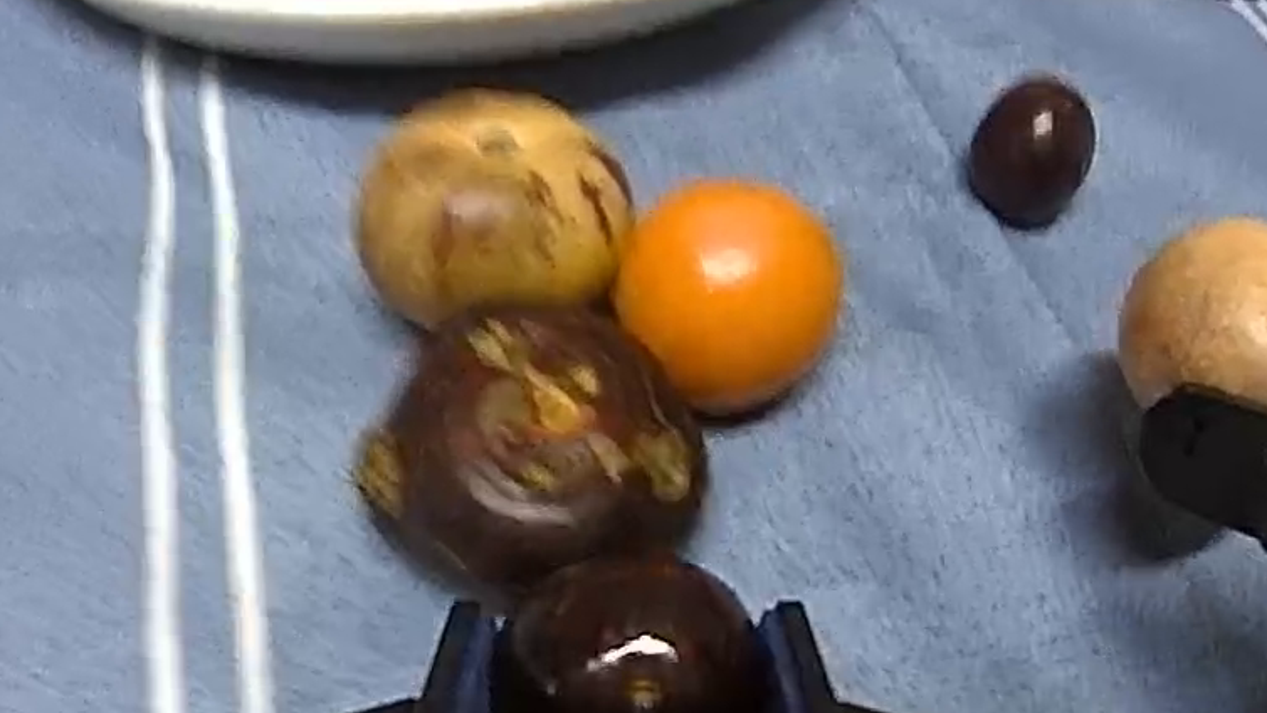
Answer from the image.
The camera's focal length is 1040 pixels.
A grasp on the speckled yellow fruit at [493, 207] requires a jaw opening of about 1.7in.
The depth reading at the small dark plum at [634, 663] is 4.2in.
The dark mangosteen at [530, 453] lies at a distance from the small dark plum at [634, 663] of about 1.5in.
